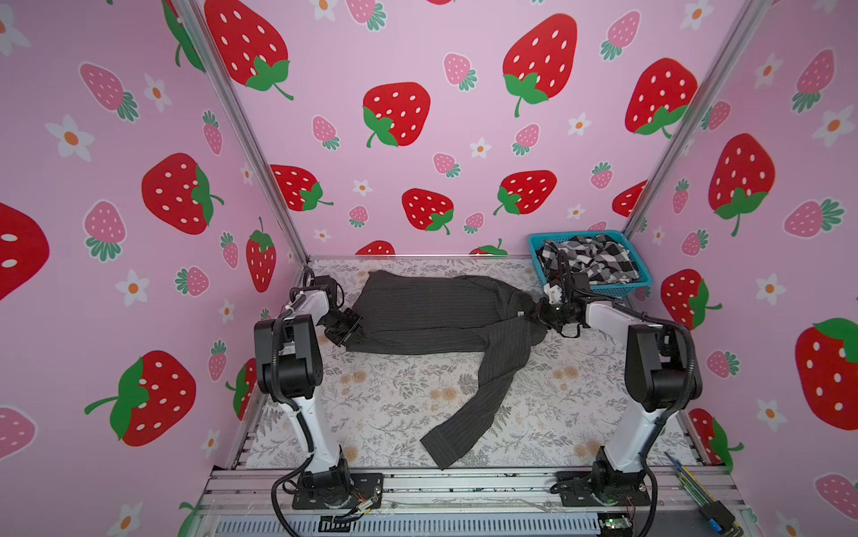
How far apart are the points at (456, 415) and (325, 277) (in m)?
0.503
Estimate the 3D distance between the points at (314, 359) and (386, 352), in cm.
40.8
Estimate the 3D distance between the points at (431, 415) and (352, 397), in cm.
22.2
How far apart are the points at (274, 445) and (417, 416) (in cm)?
36.2
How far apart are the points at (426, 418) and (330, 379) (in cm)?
29.9
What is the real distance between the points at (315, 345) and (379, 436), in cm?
37.3
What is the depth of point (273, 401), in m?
0.548
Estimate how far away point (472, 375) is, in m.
0.941
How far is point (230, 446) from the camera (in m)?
0.856
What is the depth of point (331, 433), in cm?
83.9
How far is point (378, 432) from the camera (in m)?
0.842
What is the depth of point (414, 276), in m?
1.178
